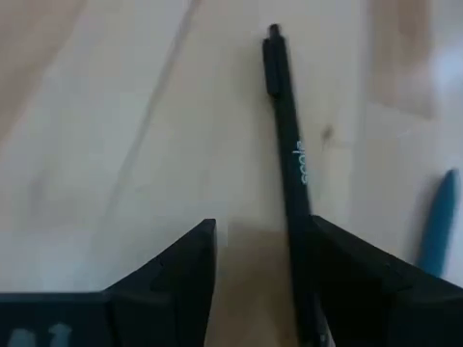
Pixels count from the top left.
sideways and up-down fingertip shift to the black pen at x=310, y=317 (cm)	right by 1.6, then down by 2.4
